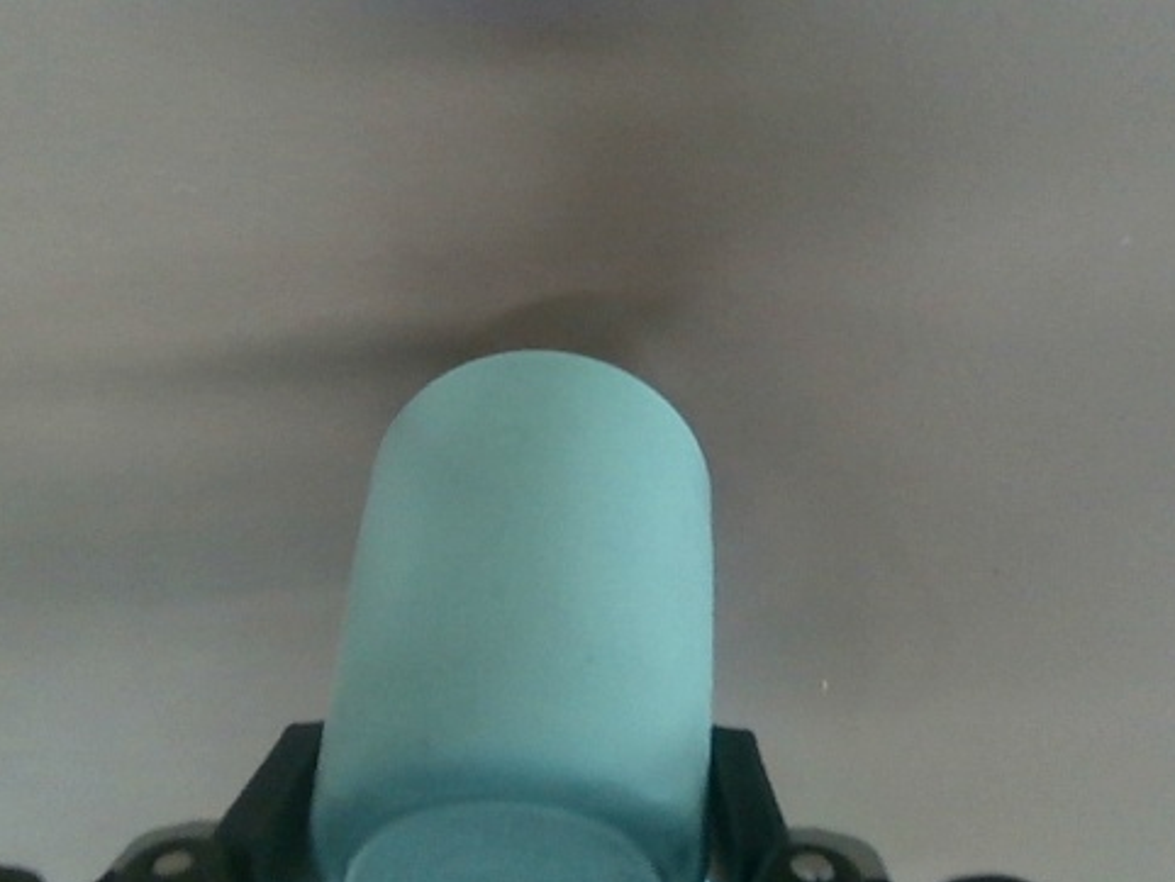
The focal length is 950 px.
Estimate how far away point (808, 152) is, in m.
0.194
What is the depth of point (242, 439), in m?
0.236
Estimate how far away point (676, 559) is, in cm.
15.3
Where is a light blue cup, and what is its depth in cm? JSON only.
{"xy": [515, 766], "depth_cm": 11.7}
